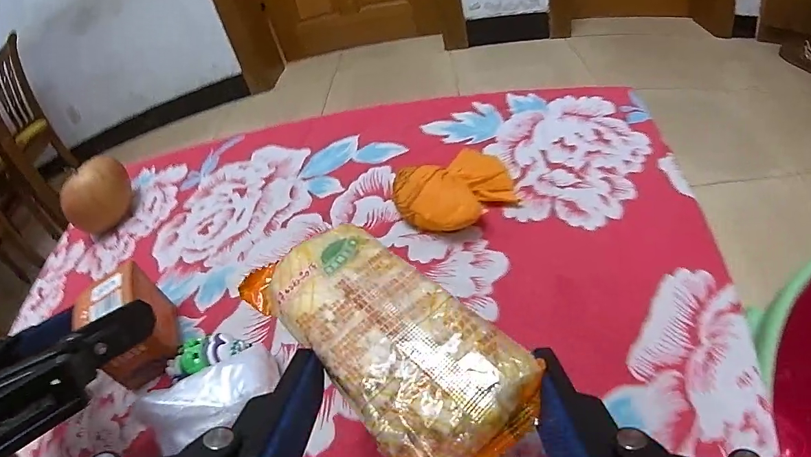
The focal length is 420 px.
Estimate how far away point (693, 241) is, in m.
0.190
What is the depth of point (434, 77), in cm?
149.1
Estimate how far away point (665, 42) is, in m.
1.455
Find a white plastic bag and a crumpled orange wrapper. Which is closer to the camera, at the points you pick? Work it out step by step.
White plastic bag: at (208, 391), depth: about 15.5 cm
Crumpled orange wrapper: at (449, 199), depth: about 21.3 cm
Compare the depths: 15.5 < 21.3
Closer to the camera: white plastic bag
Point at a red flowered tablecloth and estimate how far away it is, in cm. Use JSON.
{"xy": [593, 268], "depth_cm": 19.4}
